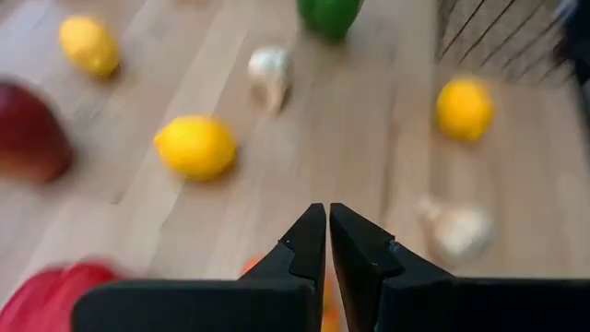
Q1. Suppose the red pepper at pixel column 35, row 312 got nudged directly toward the yellow lemon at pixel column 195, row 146. Would it move to the right or left in the image?
[A] right [B] left
A1. [A]

Q2. Suppose a lens blur is added that grows stronger with distance from the camera. Which of the red pepper at pixel column 35, row 312 or the yellow lemon would be less blurred?
[A] the yellow lemon [B] the red pepper
A2. [B]

Q3. Cutting a taut straight cable from the camera to each object, which object, the red pepper at pixel column 35, row 312 or the yellow lemon, gets the shorter cable?
[A] the red pepper [B] the yellow lemon
A3. [A]

Q4. If the goal is to get the yellow lemon nearer the photo's vertical midline, should I tap its right or left side?
[A] right [B] left
A4. [B]

Q5. Suppose two copies of the red pepper at pixel column 35, row 312 slid sideways at the same speed in opposite directions. Which way, right or left, is the one that exits the photo first going?
[A] right [B] left
A5. [B]

